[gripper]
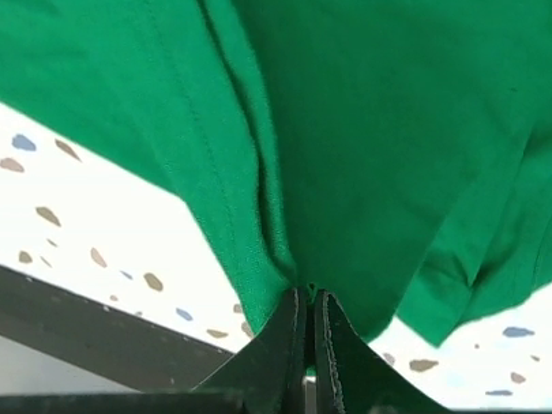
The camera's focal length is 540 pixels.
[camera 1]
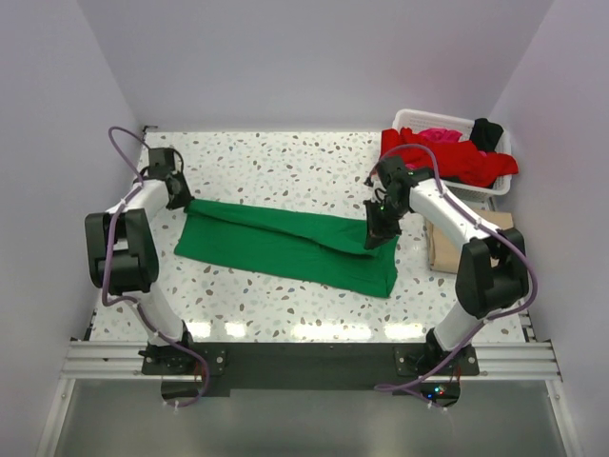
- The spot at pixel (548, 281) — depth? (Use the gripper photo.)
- 223 mm.
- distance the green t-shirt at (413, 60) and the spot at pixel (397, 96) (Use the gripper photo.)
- 14 mm.
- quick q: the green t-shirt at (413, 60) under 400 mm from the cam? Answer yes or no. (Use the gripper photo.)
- Yes.
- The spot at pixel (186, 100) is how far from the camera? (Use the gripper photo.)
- 192 mm.
